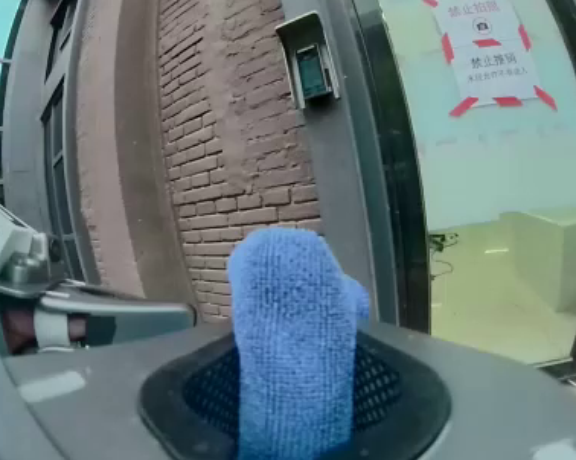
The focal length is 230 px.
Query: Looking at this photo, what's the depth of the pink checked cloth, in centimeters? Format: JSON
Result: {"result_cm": null}
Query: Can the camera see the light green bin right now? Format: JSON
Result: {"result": false}
Query: How far away from the viewer does the point at <509, 153> sit, in centimeters? Format: JSON
Result: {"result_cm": 51.5}
Query: Now find how far the point at <363, 247> is from the point at <238, 104>. Measure in centimeters. Format: JSON
Result: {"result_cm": 71.7}
